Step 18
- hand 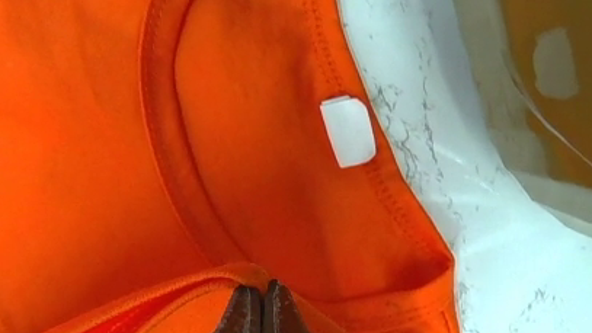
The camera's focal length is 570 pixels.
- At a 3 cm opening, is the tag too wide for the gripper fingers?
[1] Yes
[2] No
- [2] No
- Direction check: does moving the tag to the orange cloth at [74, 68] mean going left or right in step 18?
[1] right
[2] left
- [2] left
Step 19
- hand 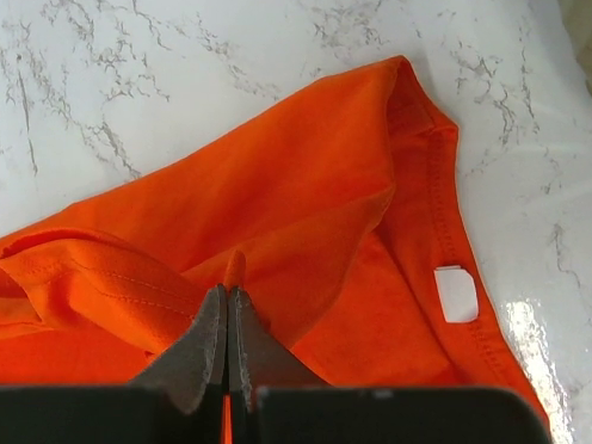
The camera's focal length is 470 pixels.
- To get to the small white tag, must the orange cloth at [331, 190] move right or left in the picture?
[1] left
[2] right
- [2] right
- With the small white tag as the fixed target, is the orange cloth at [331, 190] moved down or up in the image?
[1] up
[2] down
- [2] down
